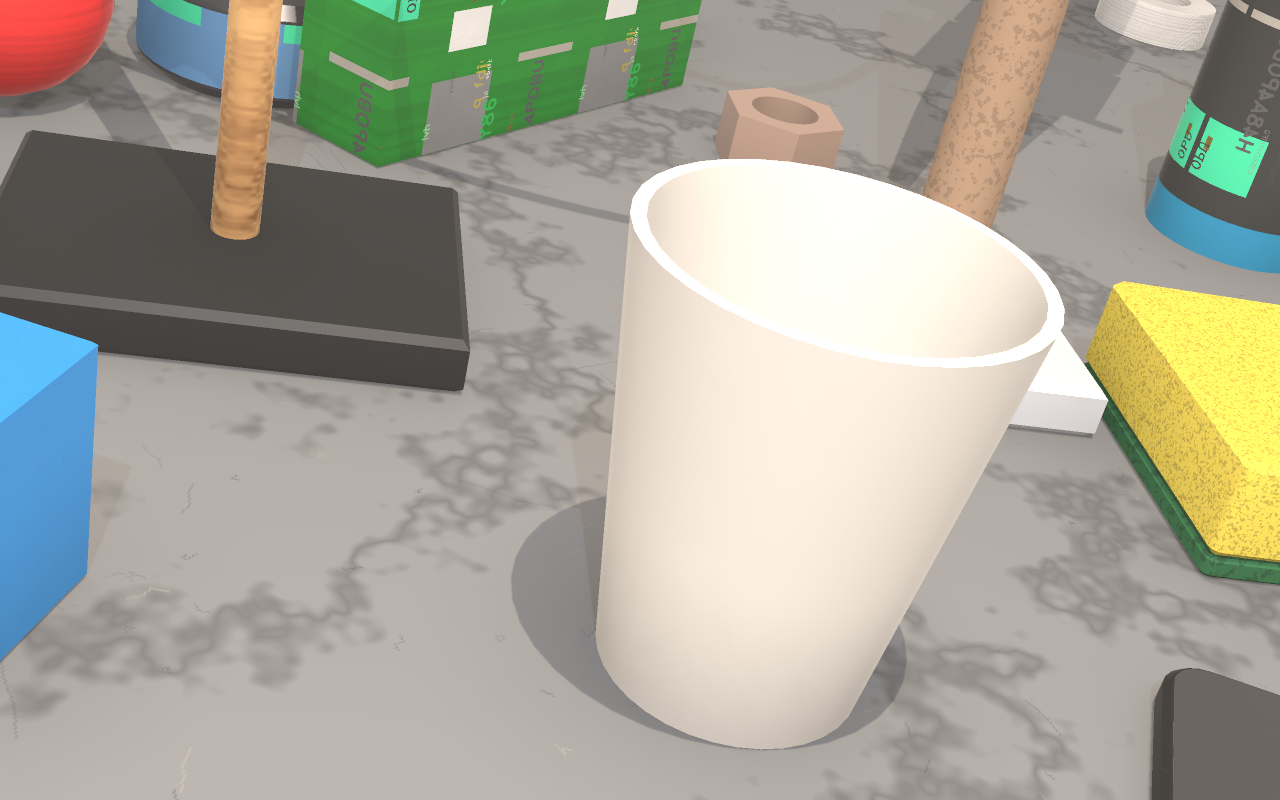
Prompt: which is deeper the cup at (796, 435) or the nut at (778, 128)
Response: nut

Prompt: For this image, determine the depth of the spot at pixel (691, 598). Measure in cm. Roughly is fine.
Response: 30

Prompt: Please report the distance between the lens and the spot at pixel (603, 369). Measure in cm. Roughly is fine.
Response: 44

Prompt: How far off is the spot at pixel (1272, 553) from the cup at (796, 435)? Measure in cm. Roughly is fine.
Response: 19

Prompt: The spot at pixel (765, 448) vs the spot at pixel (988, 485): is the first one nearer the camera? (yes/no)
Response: yes

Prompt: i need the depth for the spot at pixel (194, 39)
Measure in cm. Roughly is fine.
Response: 53

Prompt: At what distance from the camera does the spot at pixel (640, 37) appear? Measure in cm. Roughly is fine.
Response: 61

